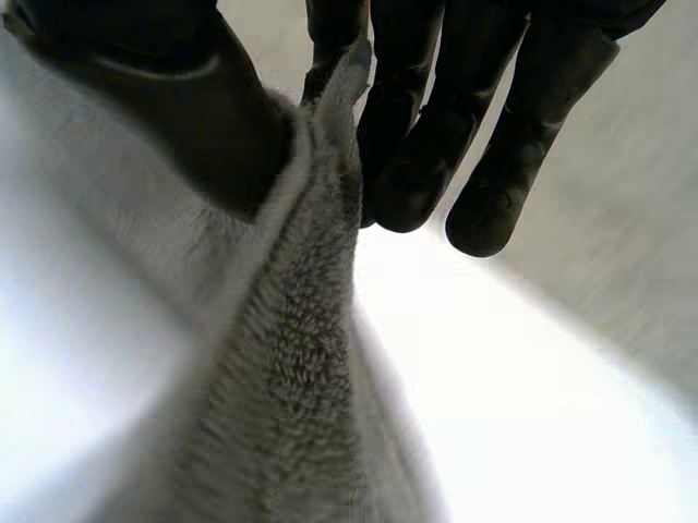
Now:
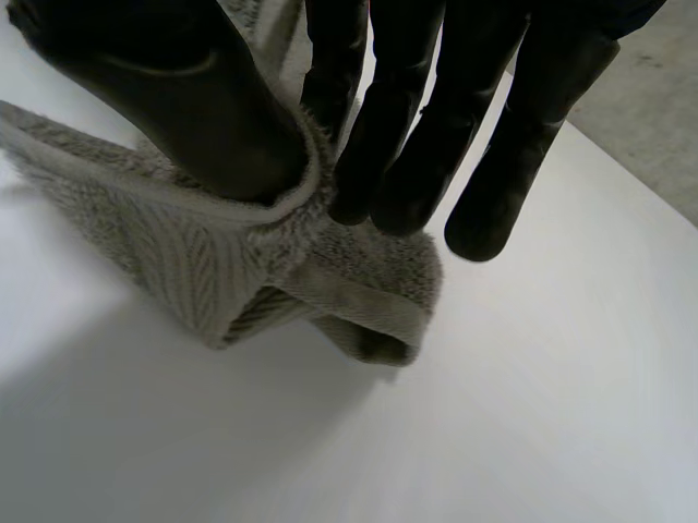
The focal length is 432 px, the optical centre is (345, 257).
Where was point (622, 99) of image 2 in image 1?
[580, 287]
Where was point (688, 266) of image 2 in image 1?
[677, 452]
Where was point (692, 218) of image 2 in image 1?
[665, 394]
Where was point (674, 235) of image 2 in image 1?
[655, 417]
